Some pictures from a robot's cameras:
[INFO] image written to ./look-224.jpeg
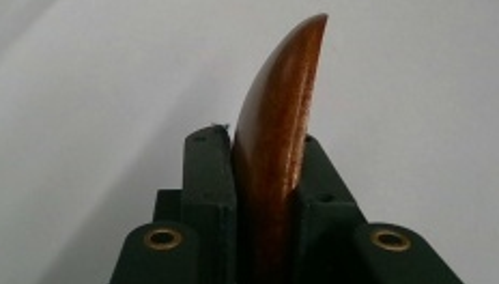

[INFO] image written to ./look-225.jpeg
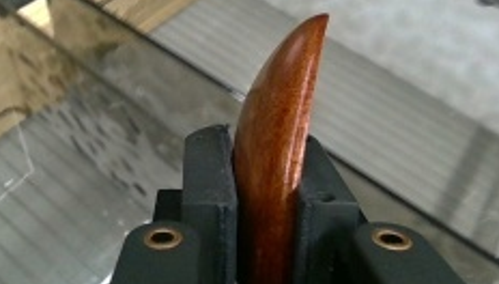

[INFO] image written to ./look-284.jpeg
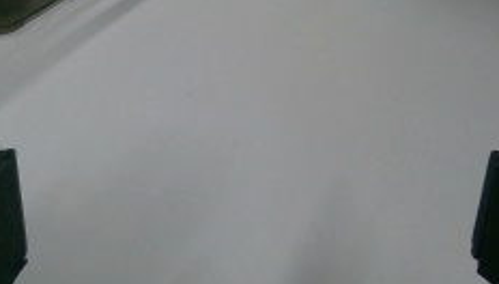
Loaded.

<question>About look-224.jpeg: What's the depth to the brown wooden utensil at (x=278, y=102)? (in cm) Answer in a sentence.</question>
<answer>The camera sees the brown wooden utensil at (x=278, y=102) at a depth of 9 centimeters.</answer>
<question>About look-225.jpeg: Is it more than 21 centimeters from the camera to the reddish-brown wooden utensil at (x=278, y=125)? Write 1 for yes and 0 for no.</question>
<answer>0</answer>
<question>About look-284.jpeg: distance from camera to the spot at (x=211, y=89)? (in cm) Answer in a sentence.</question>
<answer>The spot at (x=211, y=89) has a depth from the camera of 21 centimeters.</answer>
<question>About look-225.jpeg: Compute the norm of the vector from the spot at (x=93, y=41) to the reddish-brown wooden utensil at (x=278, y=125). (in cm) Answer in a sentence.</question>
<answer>The spot at (x=93, y=41) and the reddish-brown wooden utensil at (x=278, y=125) are 16 centimeters apart.</answer>
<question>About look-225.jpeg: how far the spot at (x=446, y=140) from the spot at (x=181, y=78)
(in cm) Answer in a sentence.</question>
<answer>The real-world distance between the spot at (x=446, y=140) and the spot at (x=181, y=78) is approximately 18 centimeters.</answer>
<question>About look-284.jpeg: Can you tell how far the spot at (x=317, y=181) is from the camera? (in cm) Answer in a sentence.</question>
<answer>The camera's distance to the spot at (x=317, y=181) comes out to 18 centimeters.</answer>
